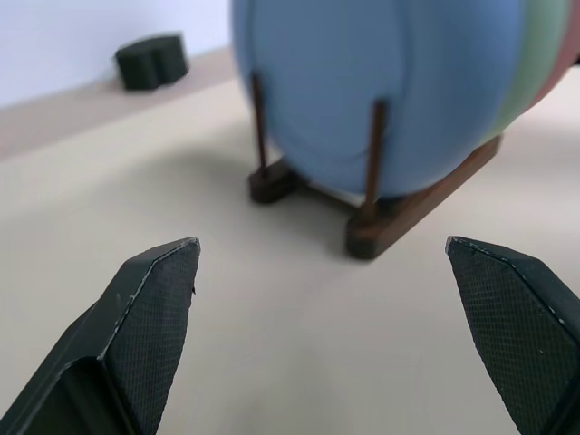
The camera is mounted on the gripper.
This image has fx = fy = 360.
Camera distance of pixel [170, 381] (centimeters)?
About 7.9 cm.

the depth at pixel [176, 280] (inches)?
3.4 in, roughly.

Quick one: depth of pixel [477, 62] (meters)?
About 0.145 m from the camera.

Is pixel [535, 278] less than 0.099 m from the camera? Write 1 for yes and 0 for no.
1

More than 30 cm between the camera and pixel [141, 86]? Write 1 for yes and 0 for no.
1

